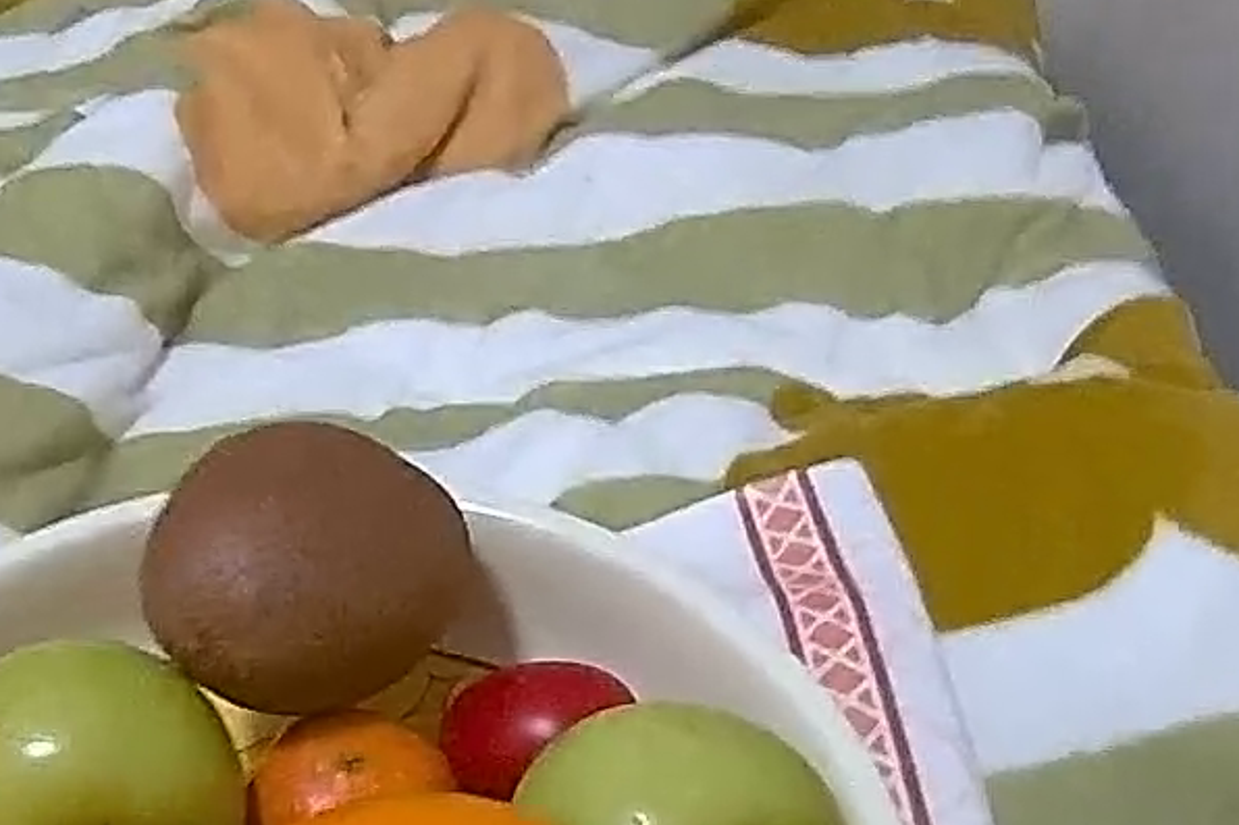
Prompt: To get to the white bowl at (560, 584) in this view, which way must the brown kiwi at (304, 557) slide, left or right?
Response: right

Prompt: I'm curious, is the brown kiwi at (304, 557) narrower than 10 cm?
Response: yes

